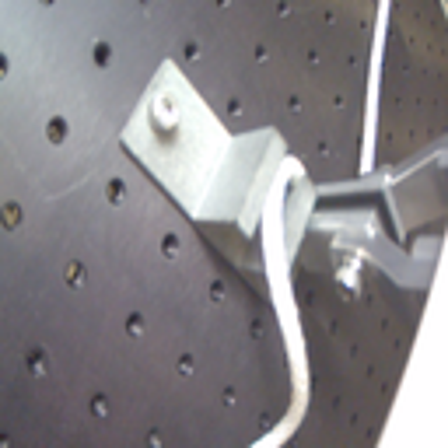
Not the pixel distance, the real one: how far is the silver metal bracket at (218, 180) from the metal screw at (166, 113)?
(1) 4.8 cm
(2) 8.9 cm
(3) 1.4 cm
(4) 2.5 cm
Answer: 4
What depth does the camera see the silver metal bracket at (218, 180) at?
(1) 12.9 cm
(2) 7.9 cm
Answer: 1
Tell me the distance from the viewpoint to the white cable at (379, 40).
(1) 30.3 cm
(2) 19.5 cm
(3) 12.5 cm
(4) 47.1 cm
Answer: 2
